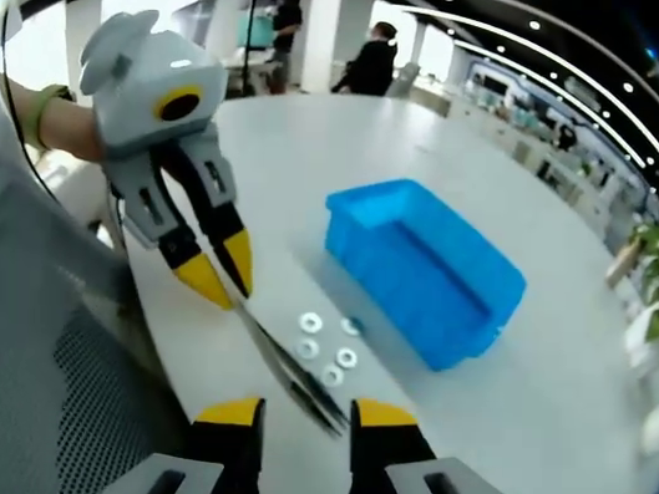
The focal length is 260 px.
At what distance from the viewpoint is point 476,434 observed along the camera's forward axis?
0.141m

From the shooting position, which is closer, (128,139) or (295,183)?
(128,139)

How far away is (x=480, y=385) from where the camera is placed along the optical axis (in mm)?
173

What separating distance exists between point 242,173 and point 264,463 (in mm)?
324

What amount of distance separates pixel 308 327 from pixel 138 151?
0.169 metres

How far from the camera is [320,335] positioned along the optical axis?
18.6 cm

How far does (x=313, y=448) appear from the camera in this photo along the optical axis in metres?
0.126

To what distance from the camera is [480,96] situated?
12.151ft

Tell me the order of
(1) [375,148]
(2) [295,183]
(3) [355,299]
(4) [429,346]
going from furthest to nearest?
1. (1) [375,148]
2. (2) [295,183]
3. (3) [355,299]
4. (4) [429,346]

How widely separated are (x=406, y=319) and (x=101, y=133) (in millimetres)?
230

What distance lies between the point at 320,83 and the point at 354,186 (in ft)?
12.716

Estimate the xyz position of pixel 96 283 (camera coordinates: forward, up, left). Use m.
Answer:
(0.159, -0.026, 0.198)

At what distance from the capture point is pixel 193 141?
0.501 feet

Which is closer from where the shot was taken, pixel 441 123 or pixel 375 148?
pixel 375 148

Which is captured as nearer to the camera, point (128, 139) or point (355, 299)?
point (128, 139)

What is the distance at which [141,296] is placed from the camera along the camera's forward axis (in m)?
0.174

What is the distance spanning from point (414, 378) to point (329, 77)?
4042 mm

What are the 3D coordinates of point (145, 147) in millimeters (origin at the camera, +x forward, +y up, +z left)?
(123, 64, 109)

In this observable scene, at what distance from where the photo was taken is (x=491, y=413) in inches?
6.08

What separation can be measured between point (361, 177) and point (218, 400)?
33.2 centimetres

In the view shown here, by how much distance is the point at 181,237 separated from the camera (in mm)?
149

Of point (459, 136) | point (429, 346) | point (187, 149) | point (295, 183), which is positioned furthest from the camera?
point (459, 136)

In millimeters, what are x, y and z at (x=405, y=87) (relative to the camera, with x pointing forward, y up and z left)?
(1630, 1175, -577)
